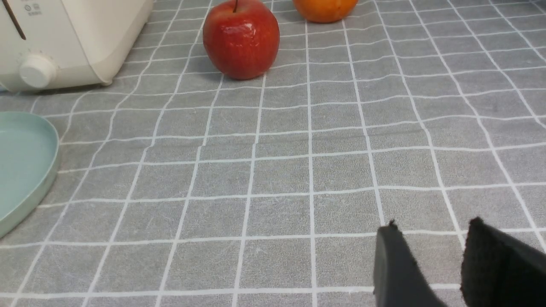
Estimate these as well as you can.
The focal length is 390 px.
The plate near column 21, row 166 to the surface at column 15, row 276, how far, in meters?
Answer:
Around 0.121 m
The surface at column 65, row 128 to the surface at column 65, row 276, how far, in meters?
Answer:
Around 0.183 m
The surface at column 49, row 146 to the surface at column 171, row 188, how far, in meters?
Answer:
Around 0.138 m
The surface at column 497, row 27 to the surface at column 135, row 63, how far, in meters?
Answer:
Around 0.435 m
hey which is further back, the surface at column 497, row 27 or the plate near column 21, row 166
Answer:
The surface at column 497, row 27
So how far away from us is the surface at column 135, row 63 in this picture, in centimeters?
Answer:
Around 48.1 cm
